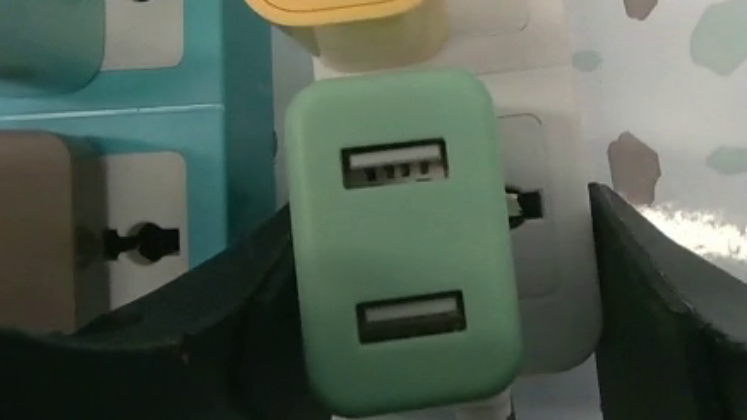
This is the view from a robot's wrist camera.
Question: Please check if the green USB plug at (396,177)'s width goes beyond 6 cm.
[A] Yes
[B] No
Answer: [B] No

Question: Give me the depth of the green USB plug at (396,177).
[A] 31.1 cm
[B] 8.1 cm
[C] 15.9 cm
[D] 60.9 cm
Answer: [B] 8.1 cm

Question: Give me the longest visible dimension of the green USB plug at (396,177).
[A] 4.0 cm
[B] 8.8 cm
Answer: [A] 4.0 cm

